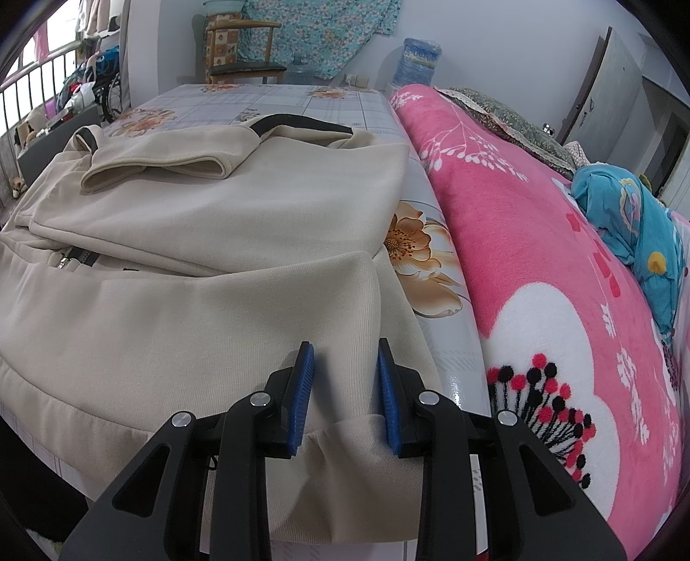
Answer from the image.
**Question:** Point to the pink blanket, then give the depth in m.
**Answer:** 538,259, 0.18 m

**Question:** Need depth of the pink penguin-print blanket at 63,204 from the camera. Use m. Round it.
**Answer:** The camera can't see the pink penguin-print blanket from here.

**Question:** Give the pixel coordinates of a bed.
**Answer:** 345,101

**Question:** Please tell me the depth of the spot at 127,243 as seen from the camera. Use m. Round it.
**Answer:** About 0.13 m from the camera.

